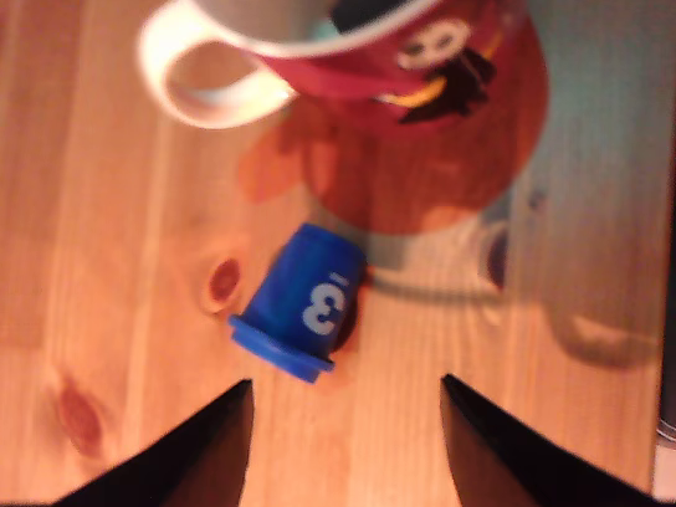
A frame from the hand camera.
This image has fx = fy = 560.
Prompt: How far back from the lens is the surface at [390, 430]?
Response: 7.1 inches, roughly.

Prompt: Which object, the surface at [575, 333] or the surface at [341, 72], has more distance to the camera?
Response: The surface at [575, 333] is farther.

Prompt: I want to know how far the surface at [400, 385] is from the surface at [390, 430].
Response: About 0.6 inches.

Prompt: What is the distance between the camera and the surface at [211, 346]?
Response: The surface at [211, 346] sits about 8.1 inches away.

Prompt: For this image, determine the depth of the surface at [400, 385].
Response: It's roughly 7.2 inches from the lens.

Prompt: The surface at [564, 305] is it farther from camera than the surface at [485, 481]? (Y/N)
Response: Y

